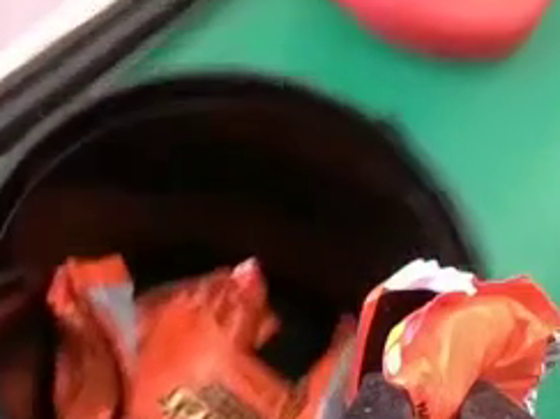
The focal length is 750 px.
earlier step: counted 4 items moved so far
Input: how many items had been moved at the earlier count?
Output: 4 items
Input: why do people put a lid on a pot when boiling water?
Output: it keeps the heat in so the water boils faster.
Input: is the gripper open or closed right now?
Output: partly open, around a wrapper
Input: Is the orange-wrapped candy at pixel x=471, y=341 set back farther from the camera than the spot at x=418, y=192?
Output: No
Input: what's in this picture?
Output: crinkly red-orange wrappers in and around a dark round container on a green surface, with part of a red object at the top and dark gripper tips at the bottom.
